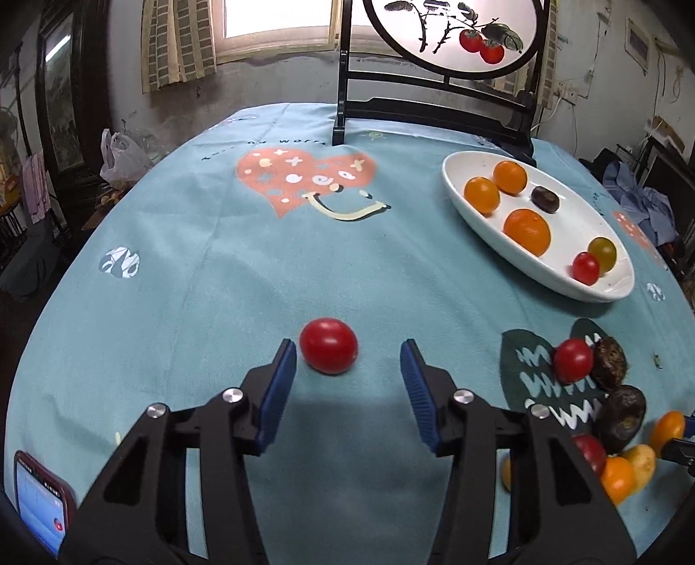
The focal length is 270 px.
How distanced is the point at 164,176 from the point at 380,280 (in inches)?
11.10

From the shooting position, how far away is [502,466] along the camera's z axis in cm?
9.8

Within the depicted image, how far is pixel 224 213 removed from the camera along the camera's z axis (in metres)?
0.215

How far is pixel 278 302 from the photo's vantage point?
16.3 centimetres

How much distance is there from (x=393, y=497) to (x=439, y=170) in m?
0.328

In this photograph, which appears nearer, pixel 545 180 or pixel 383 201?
pixel 383 201

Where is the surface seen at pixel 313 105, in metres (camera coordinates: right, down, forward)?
(-0.076, -0.395, 0.505)

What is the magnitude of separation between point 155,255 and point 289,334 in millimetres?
136

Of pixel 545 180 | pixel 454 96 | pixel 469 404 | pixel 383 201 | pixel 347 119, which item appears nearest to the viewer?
pixel 469 404

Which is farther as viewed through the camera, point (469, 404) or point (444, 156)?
point (444, 156)

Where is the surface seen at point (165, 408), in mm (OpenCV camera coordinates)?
(-59, 41, 65)

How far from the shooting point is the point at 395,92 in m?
0.829

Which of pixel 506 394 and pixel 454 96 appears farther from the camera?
pixel 454 96

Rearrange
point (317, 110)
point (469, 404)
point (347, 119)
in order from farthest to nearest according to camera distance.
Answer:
point (317, 110), point (347, 119), point (469, 404)

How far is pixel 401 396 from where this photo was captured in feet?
0.424

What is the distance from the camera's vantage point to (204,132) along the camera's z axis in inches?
14.82

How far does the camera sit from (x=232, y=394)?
7.5 cm

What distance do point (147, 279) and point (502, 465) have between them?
0.850 ft

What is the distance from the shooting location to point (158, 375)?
12.2cm

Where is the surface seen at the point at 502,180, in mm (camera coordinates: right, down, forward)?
(189, -122, 270)

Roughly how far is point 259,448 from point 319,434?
0.058m

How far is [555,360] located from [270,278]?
201mm

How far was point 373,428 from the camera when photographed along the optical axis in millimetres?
118
